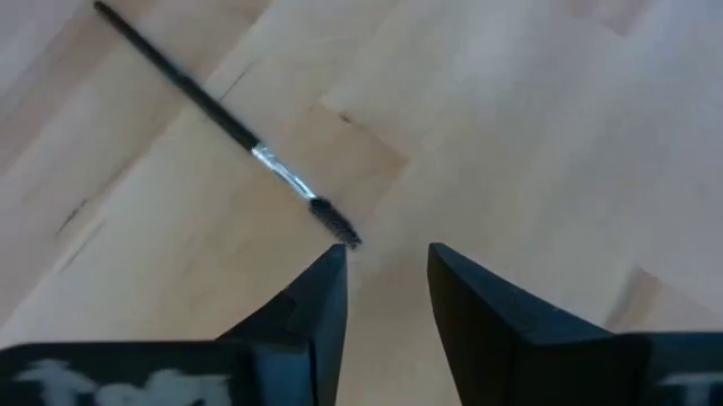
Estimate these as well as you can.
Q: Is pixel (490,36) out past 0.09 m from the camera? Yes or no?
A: yes
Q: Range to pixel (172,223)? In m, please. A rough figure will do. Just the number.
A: 0.14
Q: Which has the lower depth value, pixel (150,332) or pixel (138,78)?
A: pixel (150,332)
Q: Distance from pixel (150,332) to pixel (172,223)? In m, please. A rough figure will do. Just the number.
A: 0.04
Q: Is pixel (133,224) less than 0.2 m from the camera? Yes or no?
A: yes
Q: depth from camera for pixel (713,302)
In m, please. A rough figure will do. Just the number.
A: 0.13
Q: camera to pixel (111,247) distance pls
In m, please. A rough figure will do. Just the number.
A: 0.14
